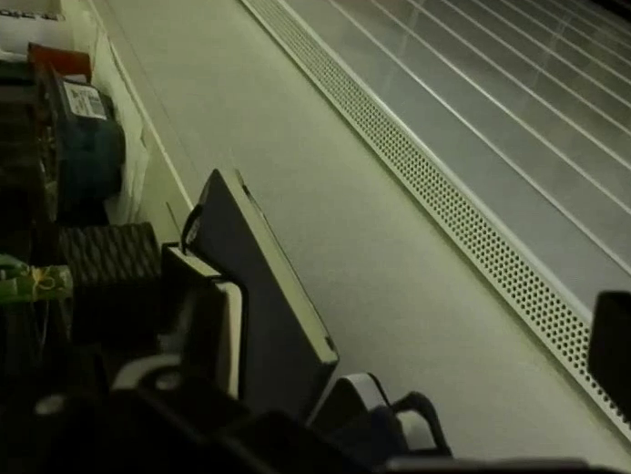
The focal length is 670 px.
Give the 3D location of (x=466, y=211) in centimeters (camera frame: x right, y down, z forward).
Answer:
(10.6, -1.8, 47.4)

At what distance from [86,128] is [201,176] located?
0.17 metres

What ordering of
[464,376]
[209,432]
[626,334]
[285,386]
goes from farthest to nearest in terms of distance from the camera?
[464,376]
[285,386]
[626,334]
[209,432]

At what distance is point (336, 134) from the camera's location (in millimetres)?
608

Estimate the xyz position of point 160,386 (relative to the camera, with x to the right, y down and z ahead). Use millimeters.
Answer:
(-26, 25, 112)

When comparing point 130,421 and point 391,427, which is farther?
point 391,427

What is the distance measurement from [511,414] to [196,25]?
1.770 ft

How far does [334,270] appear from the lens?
1.470 feet

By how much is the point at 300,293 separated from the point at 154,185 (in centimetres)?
24.8

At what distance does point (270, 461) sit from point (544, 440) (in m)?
0.33

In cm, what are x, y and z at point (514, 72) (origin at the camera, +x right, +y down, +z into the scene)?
(21.5, -17.8, 73.7)

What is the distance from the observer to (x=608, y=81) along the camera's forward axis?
0.81 m

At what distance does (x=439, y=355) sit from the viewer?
405mm

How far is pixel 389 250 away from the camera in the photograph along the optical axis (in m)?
0.48

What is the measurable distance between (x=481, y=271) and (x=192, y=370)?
37.1 centimetres

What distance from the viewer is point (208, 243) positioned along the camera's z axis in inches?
15.22

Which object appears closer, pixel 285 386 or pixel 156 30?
pixel 285 386

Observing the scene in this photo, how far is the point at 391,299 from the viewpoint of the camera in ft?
1.44

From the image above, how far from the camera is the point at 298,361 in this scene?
0.996 feet

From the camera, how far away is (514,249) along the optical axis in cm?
43.9

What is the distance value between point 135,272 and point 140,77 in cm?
19.5

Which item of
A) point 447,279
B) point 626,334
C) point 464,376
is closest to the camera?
point 626,334

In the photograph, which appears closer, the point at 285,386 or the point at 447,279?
the point at 285,386
